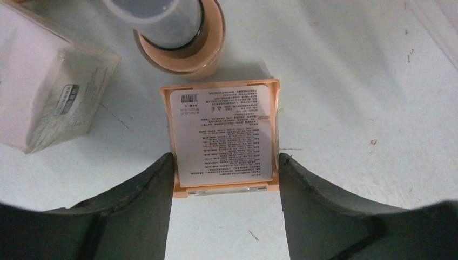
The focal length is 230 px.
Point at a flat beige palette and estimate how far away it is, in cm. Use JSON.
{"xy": [224, 138], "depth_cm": 13.5}
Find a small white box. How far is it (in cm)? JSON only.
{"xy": [48, 81], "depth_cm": 9.7}
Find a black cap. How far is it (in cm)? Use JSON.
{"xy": [183, 32], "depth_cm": 6.9}
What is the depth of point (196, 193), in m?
0.141
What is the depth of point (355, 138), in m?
0.155
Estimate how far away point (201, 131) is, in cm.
13.4
